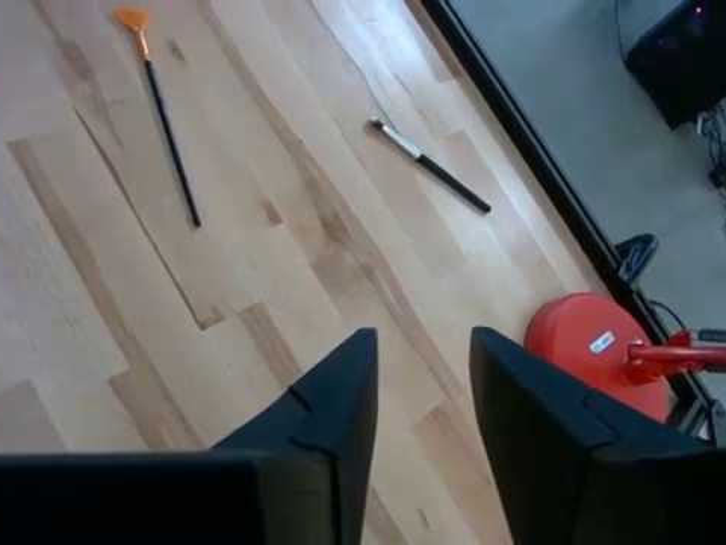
Prompt: Between the surface at (710, 76) and the surface at (76, 430), how far is it (cm)? Return JSON.
Response: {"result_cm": 278.7}

Prompt: Let me know the depth of the surface at (309, 124). Give it in cm. Return JSON.
Response: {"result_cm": 40.0}

Prompt: Depth estimate for the surface at (191, 341), please. Give it in cm. Return JSON.
Response: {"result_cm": 30.6}

Prompt: How far is the surface at (690, 395) from me, looking through this camera (cm)? Return JSON.
Response: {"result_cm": 45.5}

Prompt: Say the depth of the surface at (173, 188). Give it in cm. Return JSON.
Response: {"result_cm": 33.5}

Prompt: Depth-wise, the surface at (76, 430) or the surface at (575, 40): which comes first? Return JSON.
Response: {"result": "surface at (76, 430)"}

Prompt: Give me the depth of the surface at (710, 76). Give it in cm. Return JSON.
Response: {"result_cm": 218.1}

